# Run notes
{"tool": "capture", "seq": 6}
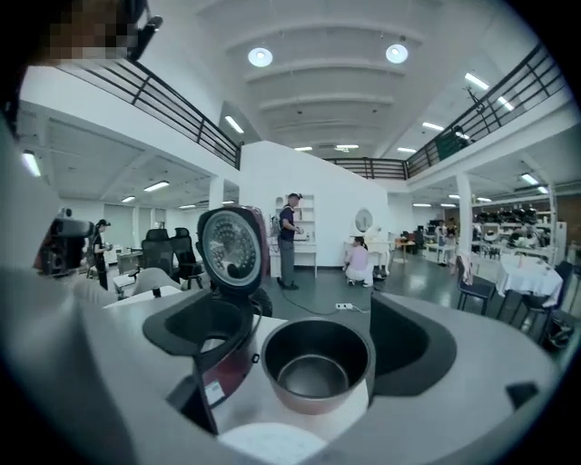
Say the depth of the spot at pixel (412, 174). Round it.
3.8 m.

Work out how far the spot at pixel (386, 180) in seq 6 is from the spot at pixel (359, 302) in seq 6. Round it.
4.6 m.

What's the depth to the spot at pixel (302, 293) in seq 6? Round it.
2.2 m.

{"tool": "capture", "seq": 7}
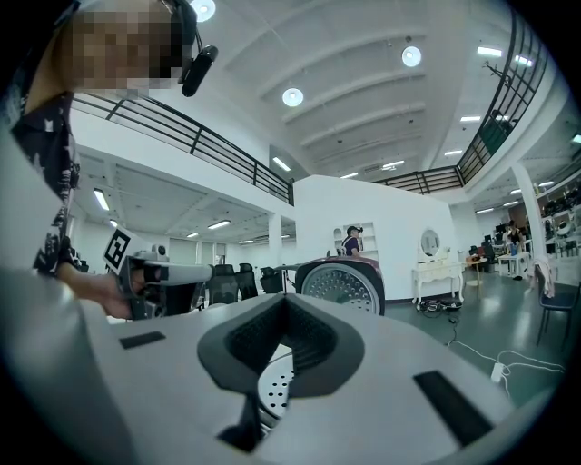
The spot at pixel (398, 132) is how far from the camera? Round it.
4.4 m.

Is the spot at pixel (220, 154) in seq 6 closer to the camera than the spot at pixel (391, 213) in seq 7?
No.

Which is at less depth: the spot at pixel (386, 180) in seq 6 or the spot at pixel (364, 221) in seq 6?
The spot at pixel (364, 221) in seq 6.

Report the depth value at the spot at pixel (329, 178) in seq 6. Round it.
3.2 m.

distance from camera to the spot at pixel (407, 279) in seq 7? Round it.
2.3 m.

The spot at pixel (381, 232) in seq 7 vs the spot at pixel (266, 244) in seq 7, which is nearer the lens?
The spot at pixel (381, 232) in seq 7.

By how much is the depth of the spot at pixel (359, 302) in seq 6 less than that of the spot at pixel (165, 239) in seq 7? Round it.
3.5 m.

